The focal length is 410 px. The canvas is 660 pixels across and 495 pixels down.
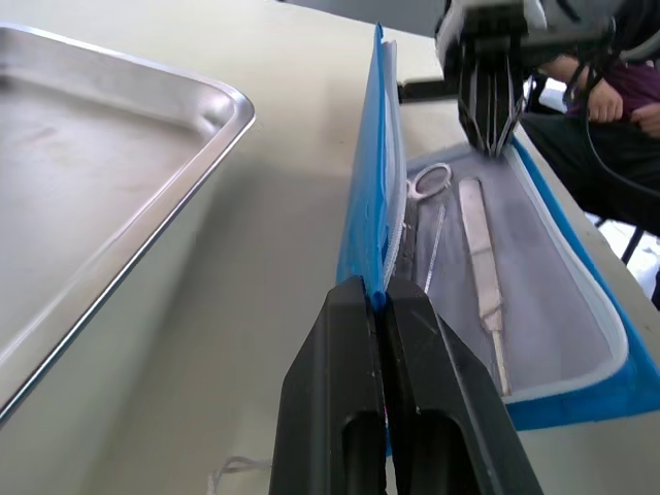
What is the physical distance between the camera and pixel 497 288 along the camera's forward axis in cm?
14.8

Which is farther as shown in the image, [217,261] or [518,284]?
[217,261]

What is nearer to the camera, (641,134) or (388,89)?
(388,89)

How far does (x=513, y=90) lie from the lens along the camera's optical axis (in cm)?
21.3

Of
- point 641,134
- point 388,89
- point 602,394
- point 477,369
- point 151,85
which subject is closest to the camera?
point 477,369

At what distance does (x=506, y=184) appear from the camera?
0.619 feet

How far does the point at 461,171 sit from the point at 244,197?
11.8cm

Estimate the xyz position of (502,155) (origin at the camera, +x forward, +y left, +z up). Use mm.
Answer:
(205, -88, 47)

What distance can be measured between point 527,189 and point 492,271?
48mm

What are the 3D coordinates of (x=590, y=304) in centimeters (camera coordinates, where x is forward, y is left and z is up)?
(12.4, -8.0, -1.8)

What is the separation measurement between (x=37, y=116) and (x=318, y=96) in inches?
8.12

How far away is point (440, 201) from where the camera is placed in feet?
0.662

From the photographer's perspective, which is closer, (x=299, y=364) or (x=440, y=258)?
(x=299, y=364)

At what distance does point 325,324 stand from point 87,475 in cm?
9.7

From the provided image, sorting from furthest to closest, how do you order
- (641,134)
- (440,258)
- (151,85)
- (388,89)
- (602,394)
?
(641,134), (151,85), (440,258), (388,89), (602,394)

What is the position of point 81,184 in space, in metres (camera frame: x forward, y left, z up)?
(0.215, 0.133, 0.034)

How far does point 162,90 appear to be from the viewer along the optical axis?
0.258m

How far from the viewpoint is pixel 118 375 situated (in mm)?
139

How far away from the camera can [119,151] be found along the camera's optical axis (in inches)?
9.54

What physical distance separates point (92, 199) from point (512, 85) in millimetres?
228

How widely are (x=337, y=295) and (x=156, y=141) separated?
0.721 ft

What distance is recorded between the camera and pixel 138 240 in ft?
0.492

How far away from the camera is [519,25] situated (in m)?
0.212
